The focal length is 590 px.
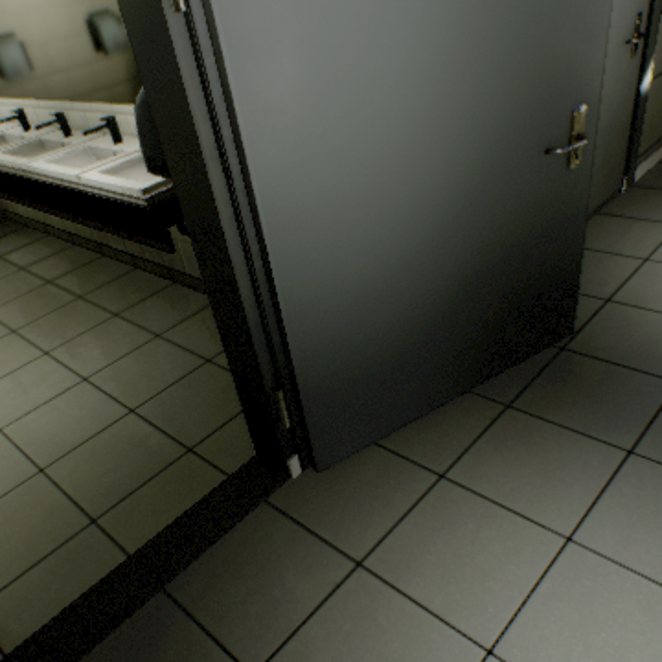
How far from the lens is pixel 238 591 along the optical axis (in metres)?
1.94

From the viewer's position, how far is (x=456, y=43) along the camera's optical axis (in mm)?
1889

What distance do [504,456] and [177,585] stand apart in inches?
52.2

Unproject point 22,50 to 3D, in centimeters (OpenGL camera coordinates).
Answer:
(-203, 182, -397)

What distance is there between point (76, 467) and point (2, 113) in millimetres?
3465

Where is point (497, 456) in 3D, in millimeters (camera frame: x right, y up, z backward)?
(650, -506, -2306)

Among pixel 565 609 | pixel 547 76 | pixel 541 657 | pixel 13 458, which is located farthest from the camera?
pixel 13 458

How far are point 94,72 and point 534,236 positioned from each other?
2672 millimetres

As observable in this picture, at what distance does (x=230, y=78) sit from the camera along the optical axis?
1.56m

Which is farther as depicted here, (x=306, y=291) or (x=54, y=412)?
(x=54, y=412)

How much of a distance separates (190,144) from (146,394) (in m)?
1.67

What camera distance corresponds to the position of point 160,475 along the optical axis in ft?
8.14

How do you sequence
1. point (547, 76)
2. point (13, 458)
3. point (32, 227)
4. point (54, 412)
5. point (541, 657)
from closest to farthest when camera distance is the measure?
point (541, 657), point (547, 76), point (13, 458), point (54, 412), point (32, 227)

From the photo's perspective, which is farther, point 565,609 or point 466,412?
point 466,412

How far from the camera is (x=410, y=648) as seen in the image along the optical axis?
1.70m

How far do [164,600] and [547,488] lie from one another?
4.69 feet

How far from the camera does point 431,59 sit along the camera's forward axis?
6.11ft

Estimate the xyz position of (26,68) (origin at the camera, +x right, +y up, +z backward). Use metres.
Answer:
(-2.06, 1.74, -4.07)

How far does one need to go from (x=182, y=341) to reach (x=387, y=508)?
1760mm

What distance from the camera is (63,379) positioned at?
325 cm

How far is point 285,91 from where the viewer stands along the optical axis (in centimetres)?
165

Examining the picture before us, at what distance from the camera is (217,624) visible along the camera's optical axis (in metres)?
1.84
